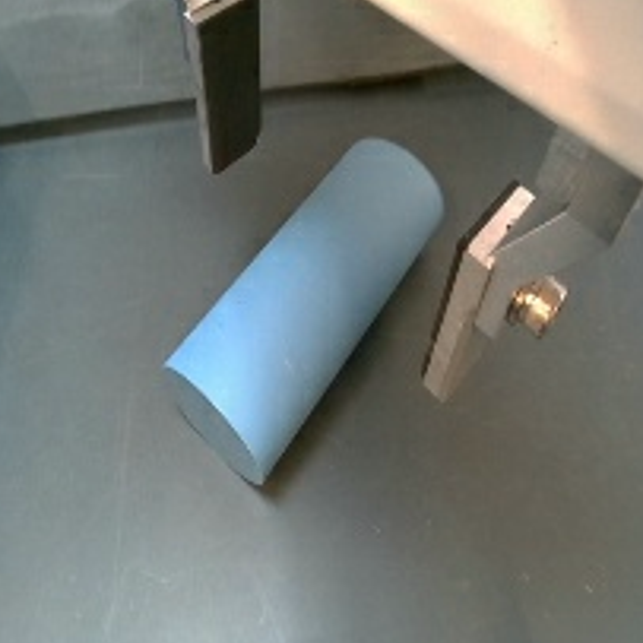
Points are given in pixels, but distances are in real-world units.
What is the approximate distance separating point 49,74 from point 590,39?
0.811 feet

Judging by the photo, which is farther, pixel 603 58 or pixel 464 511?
pixel 464 511

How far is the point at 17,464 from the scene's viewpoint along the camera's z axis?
0.512ft

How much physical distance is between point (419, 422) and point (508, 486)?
0.029m

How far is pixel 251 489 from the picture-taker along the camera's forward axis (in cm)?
15.0

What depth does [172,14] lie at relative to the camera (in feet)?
0.769

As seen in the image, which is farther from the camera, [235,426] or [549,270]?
[235,426]

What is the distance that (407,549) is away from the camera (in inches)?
5.53

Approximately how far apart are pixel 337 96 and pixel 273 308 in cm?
13.2

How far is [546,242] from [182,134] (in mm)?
189

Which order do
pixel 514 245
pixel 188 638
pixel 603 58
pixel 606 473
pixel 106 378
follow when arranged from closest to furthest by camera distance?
pixel 603 58, pixel 514 245, pixel 188 638, pixel 606 473, pixel 106 378

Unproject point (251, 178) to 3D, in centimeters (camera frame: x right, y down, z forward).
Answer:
(-3.1, -4.8, 22.1)

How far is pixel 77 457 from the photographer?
157 millimetres

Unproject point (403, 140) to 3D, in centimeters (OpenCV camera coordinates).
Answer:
(3.7, -6.2, 23.0)

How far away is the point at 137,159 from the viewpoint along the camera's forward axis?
0.232 meters

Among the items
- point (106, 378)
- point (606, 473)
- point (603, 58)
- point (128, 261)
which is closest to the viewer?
point (603, 58)

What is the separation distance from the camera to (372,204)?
6.63 inches

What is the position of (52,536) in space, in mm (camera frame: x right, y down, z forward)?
(-82, 49, 144)

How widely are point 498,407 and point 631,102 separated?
10.8cm

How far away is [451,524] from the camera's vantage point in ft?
0.472

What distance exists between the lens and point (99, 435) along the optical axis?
6.33 inches

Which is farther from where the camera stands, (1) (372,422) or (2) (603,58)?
(1) (372,422)

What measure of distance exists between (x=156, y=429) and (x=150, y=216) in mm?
81
